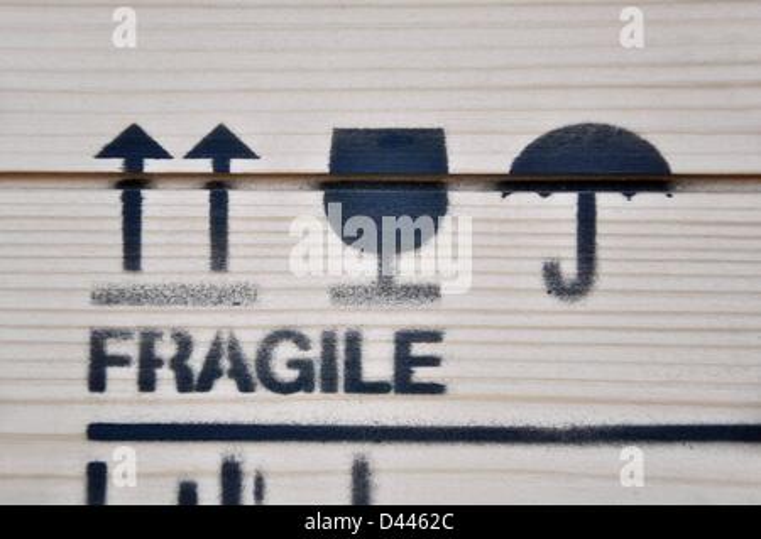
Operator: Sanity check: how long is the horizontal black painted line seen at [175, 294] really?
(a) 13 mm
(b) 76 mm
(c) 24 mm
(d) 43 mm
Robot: b
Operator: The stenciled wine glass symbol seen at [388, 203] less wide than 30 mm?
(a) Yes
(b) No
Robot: b
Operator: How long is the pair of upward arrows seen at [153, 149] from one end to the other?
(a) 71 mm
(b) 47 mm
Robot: a
